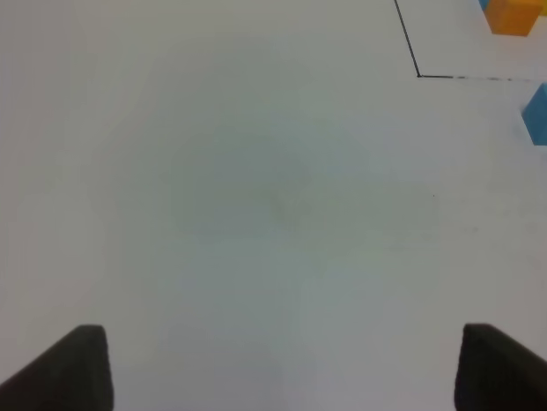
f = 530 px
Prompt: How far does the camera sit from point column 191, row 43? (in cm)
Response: 51.1 cm

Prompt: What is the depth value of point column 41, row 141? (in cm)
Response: 42.9 cm

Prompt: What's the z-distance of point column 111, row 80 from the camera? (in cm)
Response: 47.4 cm

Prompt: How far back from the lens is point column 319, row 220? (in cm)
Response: 41.4 cm

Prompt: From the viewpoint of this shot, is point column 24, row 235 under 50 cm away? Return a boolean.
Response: true

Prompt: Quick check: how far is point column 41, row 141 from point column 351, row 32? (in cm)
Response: 31.2 cm

